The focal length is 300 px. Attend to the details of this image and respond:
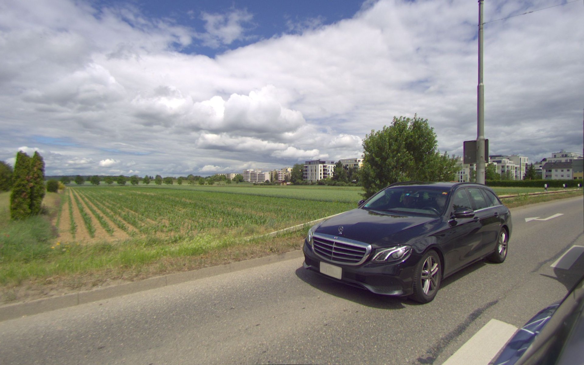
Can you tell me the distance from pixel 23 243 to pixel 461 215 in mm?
13220

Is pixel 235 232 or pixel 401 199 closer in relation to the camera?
pixel 401 199

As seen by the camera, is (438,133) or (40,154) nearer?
(438,133)

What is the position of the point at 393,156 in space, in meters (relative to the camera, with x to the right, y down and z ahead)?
(3.60, -0.73, 10.34)

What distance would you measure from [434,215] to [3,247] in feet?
38.8

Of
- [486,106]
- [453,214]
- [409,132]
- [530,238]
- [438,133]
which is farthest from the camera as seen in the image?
[486,106]

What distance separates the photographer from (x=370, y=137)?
11813mm

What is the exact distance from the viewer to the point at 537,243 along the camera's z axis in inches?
284

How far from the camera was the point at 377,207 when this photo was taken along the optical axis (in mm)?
5108

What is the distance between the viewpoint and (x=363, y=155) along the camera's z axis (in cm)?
1109

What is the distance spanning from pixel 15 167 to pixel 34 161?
111cm

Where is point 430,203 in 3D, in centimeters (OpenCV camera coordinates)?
(316, 53, 671)

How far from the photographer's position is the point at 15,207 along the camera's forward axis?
658 inches

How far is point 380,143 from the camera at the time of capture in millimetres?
10350

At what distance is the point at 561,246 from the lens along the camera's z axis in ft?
22.5

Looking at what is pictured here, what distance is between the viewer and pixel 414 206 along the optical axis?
18.6 ft

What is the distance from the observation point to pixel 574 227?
9.70 metres

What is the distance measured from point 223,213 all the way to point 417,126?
55.7 ft

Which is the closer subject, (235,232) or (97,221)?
(235,232)

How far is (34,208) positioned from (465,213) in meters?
21.9

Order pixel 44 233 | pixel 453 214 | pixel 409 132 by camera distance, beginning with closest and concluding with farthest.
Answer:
pixel 453 214 < pixel 409 132 < pixel 44 233

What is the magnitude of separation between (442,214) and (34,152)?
2175 centimetres

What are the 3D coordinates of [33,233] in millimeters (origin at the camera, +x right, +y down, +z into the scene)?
(-10285, 2100, 12168)
